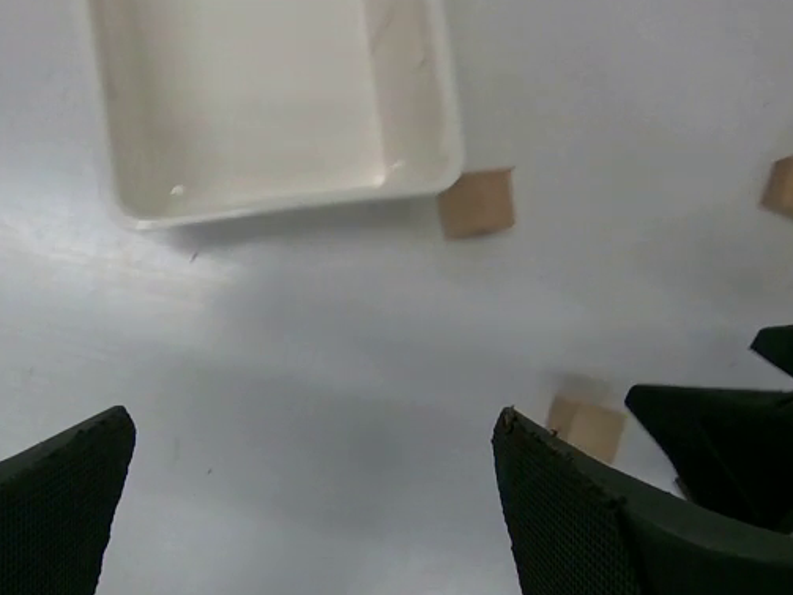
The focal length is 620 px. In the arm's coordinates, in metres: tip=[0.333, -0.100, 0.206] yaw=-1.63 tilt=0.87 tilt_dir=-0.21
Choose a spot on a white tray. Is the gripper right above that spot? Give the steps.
White tray: at (265, 86)
Going straight down, the gripper lands at: (262, 369)
Error right in the image ≈ 0.000 m
Error up in the image ≈ 0.149 m
Image right, in the arm's axes = (cos(yaw), sin(yaw)) = (cos(-1.63), sin(-1.63)) = (-0.059, -0.998)
Image up, in the arm's axes = (-sin(yaw), cos(yaw)) = (0.998, -0.059)
Move = error right × image right + error up × image up = 0.000 × (-0.059, -0.998) + 0.149 × (0.998, -0.059) = (0.149, -0.009) m
New position = tip + move = (0.333, -0.100) + (0.149, -0.009) = (0.482, -0.109) m
Distance to move = √(0.149² + (-0.009)²) = 0.149 m
Lined up (within 0.02 m)? 0.149 ≥ 0.02, so no
